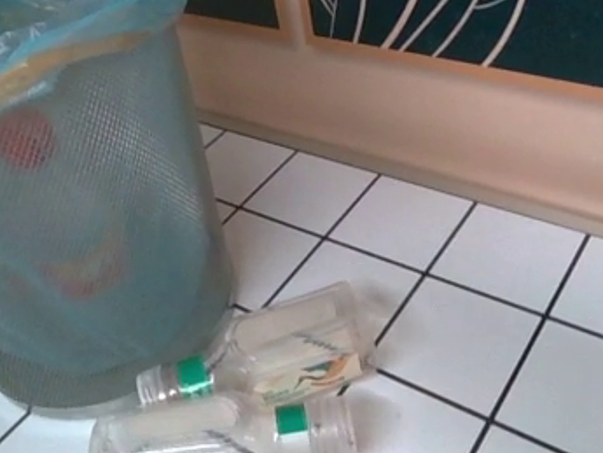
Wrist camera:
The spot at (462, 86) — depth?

24 inches

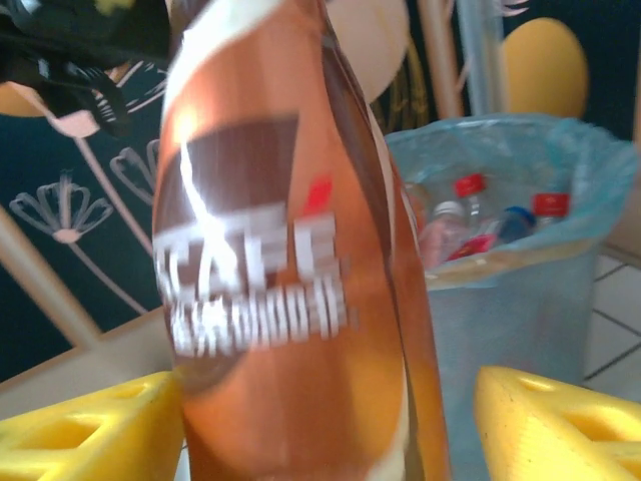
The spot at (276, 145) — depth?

3 inches

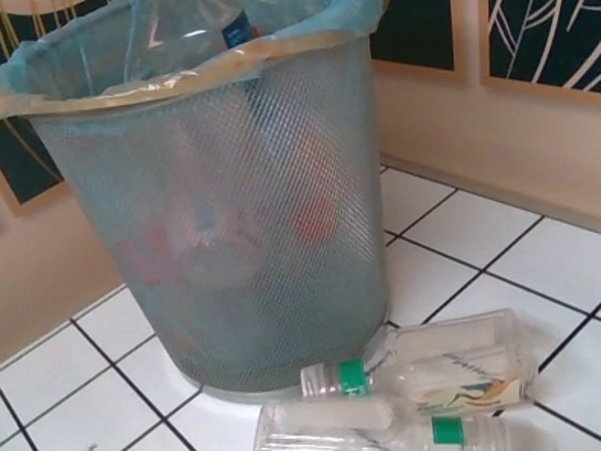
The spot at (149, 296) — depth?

18 inches

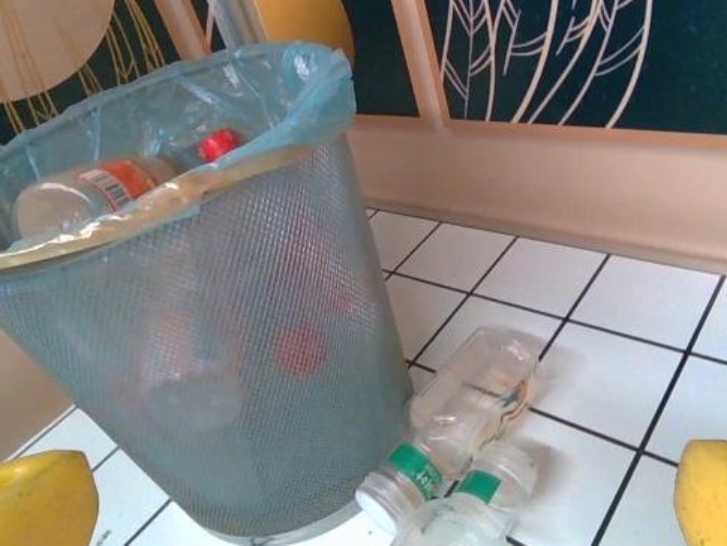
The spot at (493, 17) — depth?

21 inches

